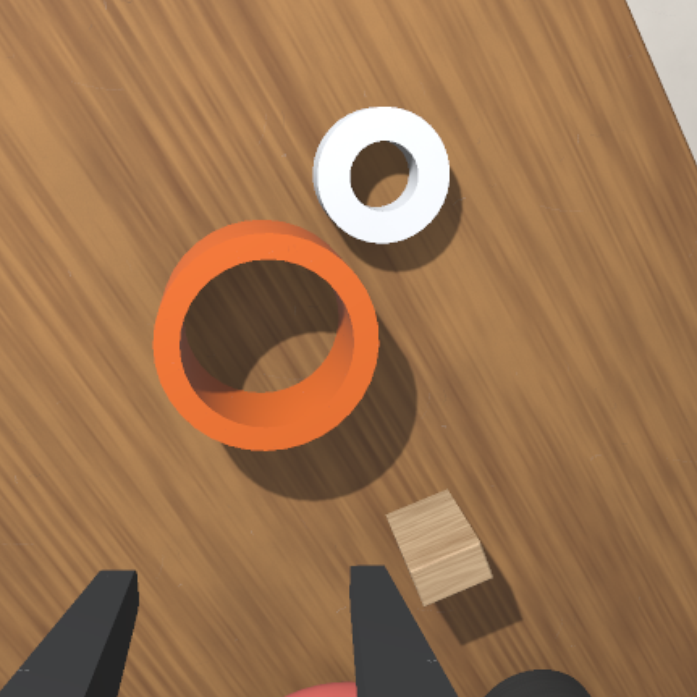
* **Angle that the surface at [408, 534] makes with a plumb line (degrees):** 0
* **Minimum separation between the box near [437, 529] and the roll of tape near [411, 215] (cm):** 14.1
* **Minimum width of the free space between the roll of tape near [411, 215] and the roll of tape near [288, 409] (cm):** 1.0
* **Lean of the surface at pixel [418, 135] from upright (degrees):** 90
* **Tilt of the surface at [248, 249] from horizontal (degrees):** 0
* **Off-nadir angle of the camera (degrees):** 18
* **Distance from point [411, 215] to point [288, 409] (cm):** 10.7
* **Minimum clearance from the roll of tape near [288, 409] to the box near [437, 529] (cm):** 7.7
